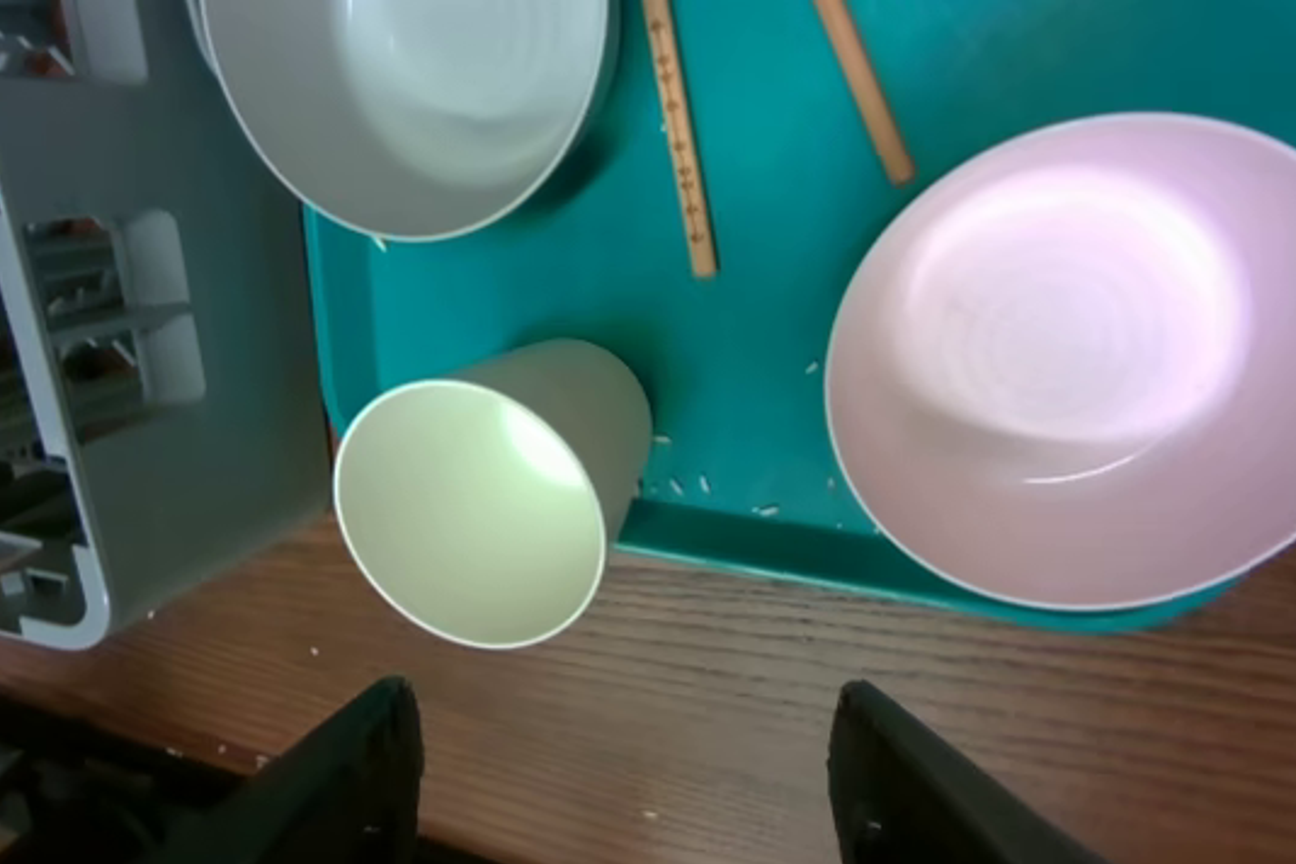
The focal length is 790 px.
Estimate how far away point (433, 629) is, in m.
0.216
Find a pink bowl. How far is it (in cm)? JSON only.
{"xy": [1115, 353], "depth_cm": 21.3}
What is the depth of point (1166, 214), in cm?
18.9
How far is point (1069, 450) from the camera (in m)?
0.226
